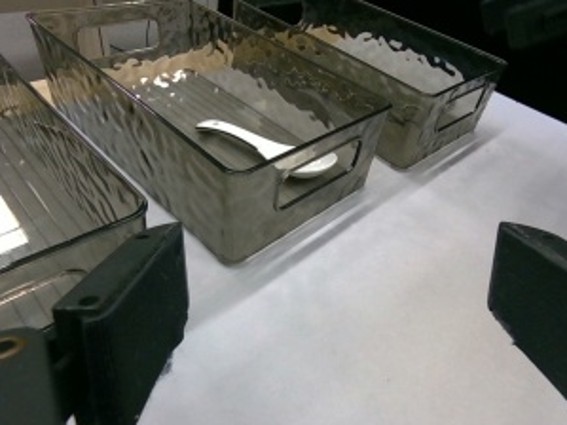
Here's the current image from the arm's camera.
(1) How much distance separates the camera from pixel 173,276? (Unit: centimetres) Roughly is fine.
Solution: ~9 cm
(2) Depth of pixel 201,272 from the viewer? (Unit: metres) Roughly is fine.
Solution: ~0.26 m
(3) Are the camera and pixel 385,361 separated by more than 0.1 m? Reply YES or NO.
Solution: YES
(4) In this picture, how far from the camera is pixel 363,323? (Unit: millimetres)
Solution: ~246 mm
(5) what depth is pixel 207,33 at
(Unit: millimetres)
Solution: ~423 mm
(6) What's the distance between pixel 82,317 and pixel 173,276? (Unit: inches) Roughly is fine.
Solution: ~1 in
